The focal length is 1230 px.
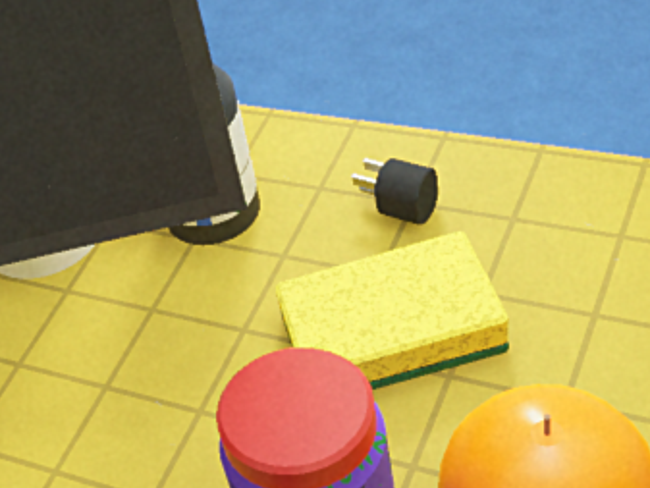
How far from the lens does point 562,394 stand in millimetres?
482

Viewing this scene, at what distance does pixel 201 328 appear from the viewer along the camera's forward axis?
0.623 m

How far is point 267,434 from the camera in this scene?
425mm

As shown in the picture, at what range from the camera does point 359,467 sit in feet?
1.413
